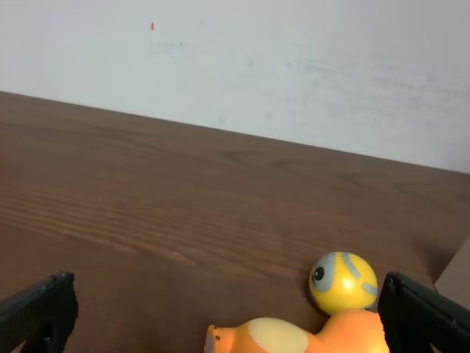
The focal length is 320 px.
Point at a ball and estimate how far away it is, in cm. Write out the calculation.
Position in the image: (342, 278)
Opposite edges: (310, 287), (375, 276)
Apparent span = sqrt((375 - 310)**2 + (287 - 276)**2) = 66 px
Actual span ~ 5.6 cm
Depth = focal length * actual span / apparent span = 320 * 5.6 / 66 = 27.2 cm
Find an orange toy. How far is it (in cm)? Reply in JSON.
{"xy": [352, 333], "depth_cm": 21.3}
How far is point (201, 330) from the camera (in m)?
0.265
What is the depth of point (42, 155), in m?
0.465
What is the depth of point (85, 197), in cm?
39.5
